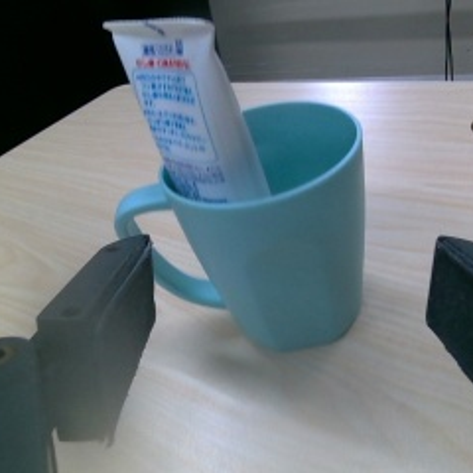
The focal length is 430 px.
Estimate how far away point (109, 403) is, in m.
0.072
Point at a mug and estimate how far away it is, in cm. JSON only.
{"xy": [276, 243], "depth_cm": 17.0}
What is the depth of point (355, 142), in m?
0.168
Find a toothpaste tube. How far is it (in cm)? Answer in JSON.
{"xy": [188, 103], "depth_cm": 15.4}
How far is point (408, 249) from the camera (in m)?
0.256
